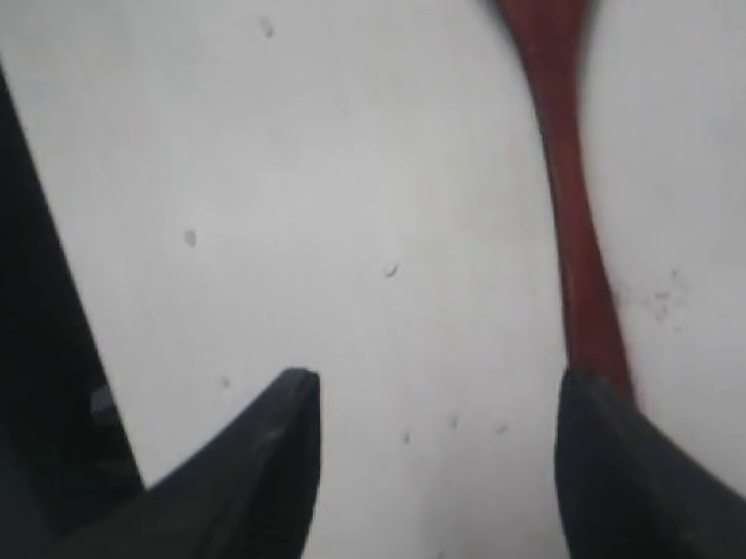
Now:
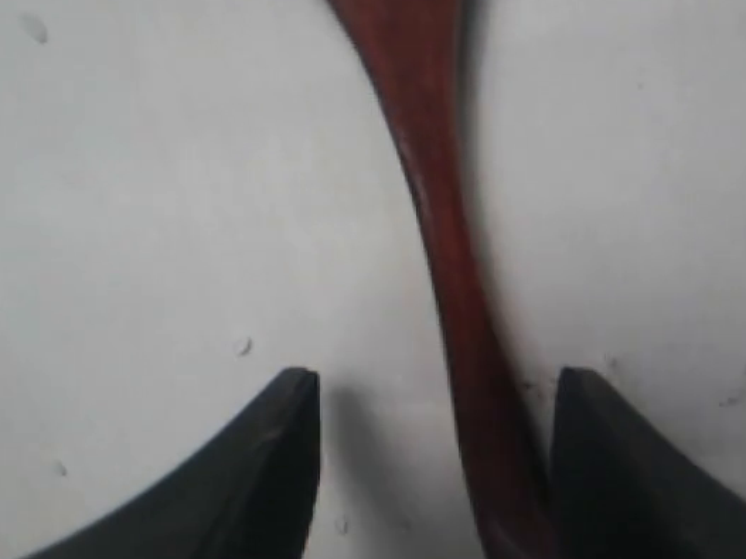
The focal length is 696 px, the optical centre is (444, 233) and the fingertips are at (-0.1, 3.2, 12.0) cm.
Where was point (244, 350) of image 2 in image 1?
[391, 271]
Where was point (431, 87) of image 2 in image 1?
[564, 59]
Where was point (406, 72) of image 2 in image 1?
[547, 49]
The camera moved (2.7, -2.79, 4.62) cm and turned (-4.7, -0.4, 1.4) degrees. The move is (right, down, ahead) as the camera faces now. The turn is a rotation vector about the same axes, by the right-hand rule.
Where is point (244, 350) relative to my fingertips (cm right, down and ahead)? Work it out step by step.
Match in image 1: (391, 271)
Lens distortion: small
With the camera's turn undone = (391, 271) rotated by (4.7, 0.4, -1.4) degrees = (396, 215)
Disparity in x = 396 − 244 = 152 px
Pixels from centre = 396 − 444 = -48 px
Depth = (focal length × move right − pixels from centre × move ahead) / disparity = (696 × 2.7 − (-48) × 4.62) / 152 = (1879.2 − (-221.76)) / 152 = 2100.96 / 152 = 13.8 cm
Right of the camera = (x − centre x) × depth / focal length = (244 − 444) × 13.8 / 696 = -4.0 cm
Down from the camera = (y − centre y) × depth / focal length = (350 − 233) × 13.8 / 696 = 2.3 cm
From the fingertips = (right, down, depth) − fingertips = (-4.0, 2.3, 13.8) − (-0.1, 3.2, 12.0) = (-3.9, -0.9, 1.8) cm
If I closed now, would that point be between the fingertips? no
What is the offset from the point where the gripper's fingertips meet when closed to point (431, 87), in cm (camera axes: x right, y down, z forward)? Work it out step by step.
Match in image 1: (564, 59)
Lens distortion: small
With the camera's turn undone = (564, 59) rotated by (4.7, 0.4, -1.4) degrees = (567, -6)
Disparity in x = 567 − 431 = 136 px
Pixels from centre = 567 − 444 = 123 px
Depth = (focal length × move right − pixels from centre × move ahead) / disparity = (696 × 2.7 − 123 × 4.62) / 136 = (1879.2 − 568.26) / 136 = 1310.94 / 136 = 9.6 cm
Right of the camera = (x − centre x) × depth / focal length = (431 − 444) × 9.6 / 696 = -0.2 cm
Down from the camera = (y − centre y) × depth / focal length = (87 − 233) × 9.6 / 696 = -2.0 cm
From the fingertips = (right, down, depth) − fingertips = (-0.2, -2.0, 9.6) − (-0.1, 3.2, 12.0) = (-0.1, -5.2, -2.4) cm
If I closed now, would that point be between the fingertips? no
